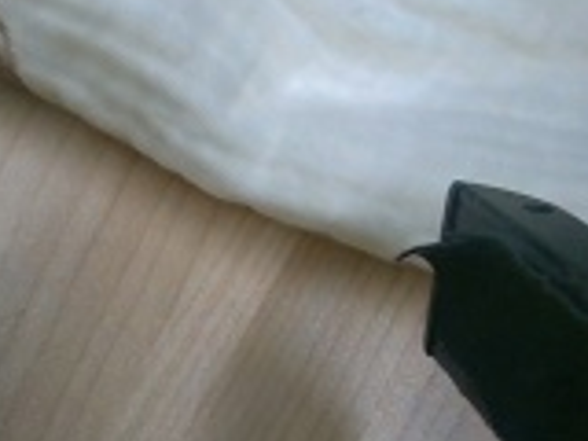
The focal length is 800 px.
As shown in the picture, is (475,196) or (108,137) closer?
(475,196)

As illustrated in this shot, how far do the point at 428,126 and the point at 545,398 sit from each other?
4.5 centimetres

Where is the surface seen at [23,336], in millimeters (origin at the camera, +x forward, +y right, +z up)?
(111, -39, -17)

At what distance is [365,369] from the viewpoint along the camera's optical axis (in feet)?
0.407

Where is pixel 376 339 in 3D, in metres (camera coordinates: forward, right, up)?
(0.126, 0.012, -0.018)

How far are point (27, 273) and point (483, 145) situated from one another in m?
0.067

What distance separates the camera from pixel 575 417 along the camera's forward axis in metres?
0.080

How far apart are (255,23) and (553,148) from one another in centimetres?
4.5

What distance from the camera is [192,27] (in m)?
0.109

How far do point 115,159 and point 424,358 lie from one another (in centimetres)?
5.7

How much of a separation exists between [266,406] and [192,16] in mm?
56

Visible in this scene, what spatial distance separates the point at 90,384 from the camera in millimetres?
111

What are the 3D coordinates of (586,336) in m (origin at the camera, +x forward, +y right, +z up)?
(0.078, 0.025, -0.010)

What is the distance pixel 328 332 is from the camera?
0.125 m

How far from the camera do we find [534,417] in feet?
0.283

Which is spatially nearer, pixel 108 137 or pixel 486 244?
pixel 486 244

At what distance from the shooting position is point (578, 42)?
5.06 inches

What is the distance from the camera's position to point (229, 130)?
108 millimetres

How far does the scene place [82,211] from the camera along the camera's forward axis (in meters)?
0.121

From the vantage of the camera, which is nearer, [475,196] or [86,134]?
[475,196]
